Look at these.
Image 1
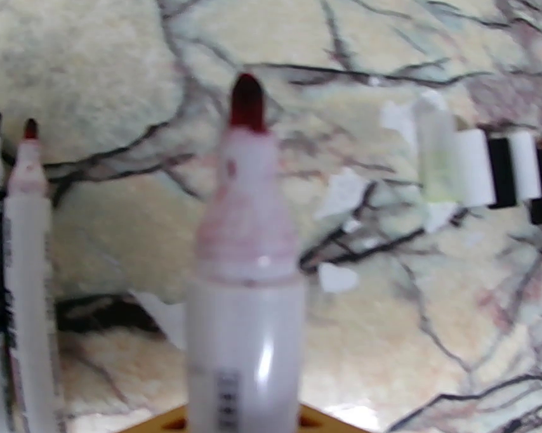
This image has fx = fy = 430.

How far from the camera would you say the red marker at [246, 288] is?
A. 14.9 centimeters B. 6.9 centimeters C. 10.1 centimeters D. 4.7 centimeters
D.
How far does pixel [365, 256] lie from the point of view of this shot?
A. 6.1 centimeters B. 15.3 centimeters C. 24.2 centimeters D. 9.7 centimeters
B.
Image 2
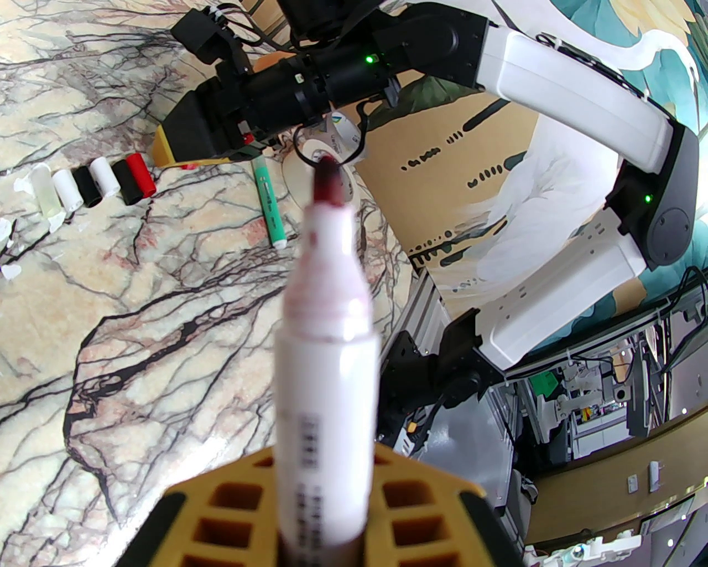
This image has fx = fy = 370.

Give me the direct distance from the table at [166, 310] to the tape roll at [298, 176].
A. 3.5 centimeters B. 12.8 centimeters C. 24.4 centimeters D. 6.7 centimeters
C.
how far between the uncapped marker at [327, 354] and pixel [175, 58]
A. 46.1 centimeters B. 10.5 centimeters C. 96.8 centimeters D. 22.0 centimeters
A.
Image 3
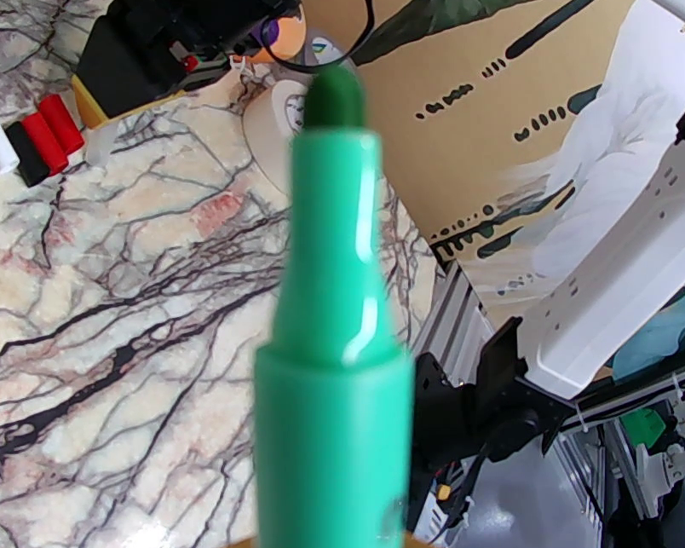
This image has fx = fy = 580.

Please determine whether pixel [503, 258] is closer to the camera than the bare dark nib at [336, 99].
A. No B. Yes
A.
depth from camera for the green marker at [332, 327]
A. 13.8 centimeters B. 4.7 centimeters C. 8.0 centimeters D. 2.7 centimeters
B.
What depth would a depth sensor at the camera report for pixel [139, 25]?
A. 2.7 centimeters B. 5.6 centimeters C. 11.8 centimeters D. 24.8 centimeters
D.
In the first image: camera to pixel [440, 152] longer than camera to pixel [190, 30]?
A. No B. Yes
B.
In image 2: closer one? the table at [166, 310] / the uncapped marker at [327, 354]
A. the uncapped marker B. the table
A.
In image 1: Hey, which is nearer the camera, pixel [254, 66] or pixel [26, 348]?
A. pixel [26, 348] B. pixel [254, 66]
A.
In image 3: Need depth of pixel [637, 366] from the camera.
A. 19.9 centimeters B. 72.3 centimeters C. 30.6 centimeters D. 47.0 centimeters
B.
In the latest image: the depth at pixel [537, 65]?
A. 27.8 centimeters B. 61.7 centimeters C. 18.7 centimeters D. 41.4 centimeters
B.
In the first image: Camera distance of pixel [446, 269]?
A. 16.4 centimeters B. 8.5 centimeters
A.
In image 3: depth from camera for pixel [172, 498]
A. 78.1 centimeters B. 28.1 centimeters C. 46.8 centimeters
B.
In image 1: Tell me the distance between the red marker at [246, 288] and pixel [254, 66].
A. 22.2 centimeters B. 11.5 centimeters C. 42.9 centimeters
B.
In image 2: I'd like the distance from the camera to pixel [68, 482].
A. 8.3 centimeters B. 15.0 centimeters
B.
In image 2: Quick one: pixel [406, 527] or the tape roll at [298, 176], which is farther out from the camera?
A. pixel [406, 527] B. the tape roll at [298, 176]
B.
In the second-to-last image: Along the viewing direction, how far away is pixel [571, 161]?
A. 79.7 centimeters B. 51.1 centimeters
B.
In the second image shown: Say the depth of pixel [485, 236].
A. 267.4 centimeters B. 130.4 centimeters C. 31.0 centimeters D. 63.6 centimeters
D.
